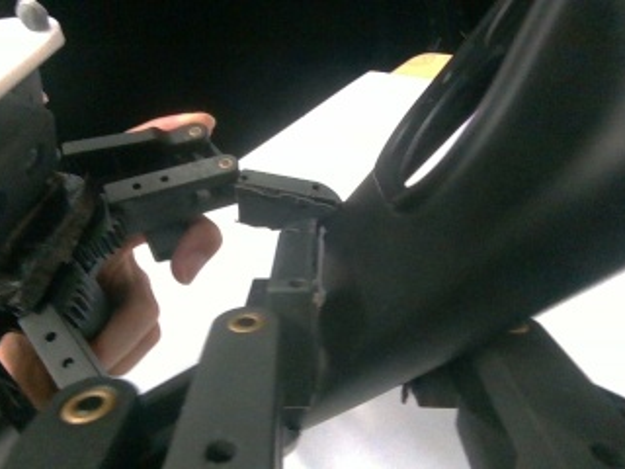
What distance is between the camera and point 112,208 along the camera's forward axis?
0.147 metres

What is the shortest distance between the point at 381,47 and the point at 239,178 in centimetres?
141.3

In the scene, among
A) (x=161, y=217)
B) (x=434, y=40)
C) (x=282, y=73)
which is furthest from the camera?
(x=434, y=40)

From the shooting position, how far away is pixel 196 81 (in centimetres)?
99.9

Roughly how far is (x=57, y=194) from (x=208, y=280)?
0.841ft

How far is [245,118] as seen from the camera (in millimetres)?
1127

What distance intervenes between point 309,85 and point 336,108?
747 mm

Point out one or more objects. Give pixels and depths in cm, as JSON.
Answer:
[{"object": "phone case", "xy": [530, 176], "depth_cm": 5.4}]

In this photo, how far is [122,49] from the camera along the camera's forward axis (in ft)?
2.848

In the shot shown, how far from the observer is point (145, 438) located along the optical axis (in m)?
0.062

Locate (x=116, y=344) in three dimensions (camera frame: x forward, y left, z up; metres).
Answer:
(0.176, 0.082, -0.046)

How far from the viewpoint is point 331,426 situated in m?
0.252

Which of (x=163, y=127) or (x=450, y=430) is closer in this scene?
(x=163, y=127)

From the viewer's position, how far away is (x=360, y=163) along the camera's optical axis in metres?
0.444

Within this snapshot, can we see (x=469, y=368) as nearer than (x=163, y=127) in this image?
Yes

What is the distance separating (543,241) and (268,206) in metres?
0.116

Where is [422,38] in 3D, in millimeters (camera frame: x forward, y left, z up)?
(1457, -380, 677)

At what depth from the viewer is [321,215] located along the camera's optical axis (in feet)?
0.523
